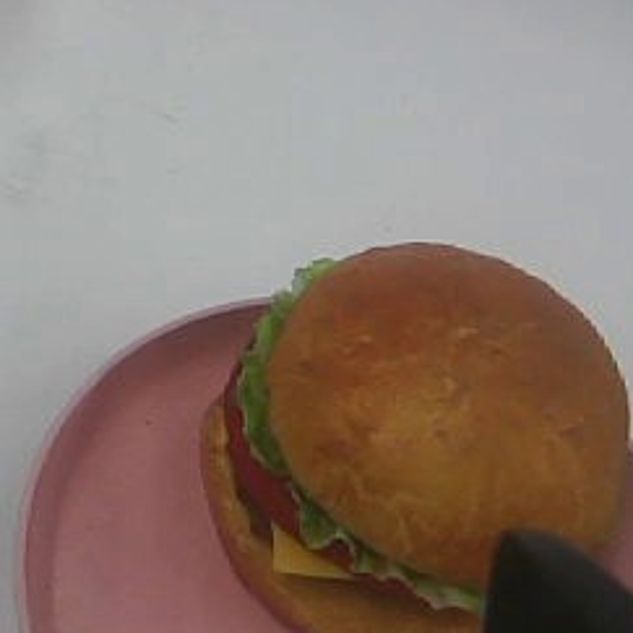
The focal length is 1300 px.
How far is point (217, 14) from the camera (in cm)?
58.5
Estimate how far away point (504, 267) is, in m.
0.362
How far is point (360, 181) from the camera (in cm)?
51.8
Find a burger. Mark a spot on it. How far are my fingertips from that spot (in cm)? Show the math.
Where the fingertips would meet: pixel (127, 613), depth ≈ 12.0 cm
Burger: pixel (423, 402), depth ≈ 32.8 cm
Ahead = object depth - fingertip depth = 32.8 - 12.0 = 20.8 cm
Right of the fingertips ≈ 7.5 cm
Down from the fingertips ≈ 0.1 cm
Distance = √(ahead² + right² + down²) = √(20.8² + 7.5² + 0.1²) = 22.1 cm
